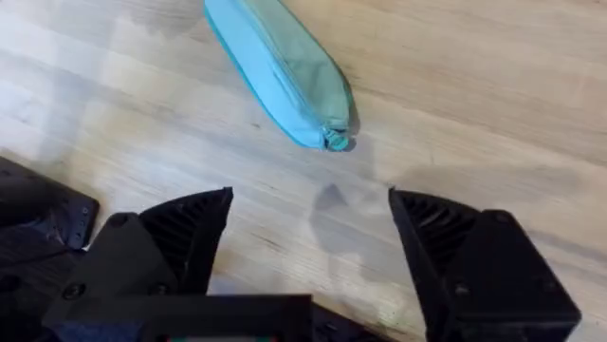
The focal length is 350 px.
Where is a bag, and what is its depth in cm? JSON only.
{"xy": [280, 69], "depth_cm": 32.2}
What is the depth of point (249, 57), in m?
0.346
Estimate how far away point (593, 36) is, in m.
0.335
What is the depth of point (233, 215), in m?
0.422
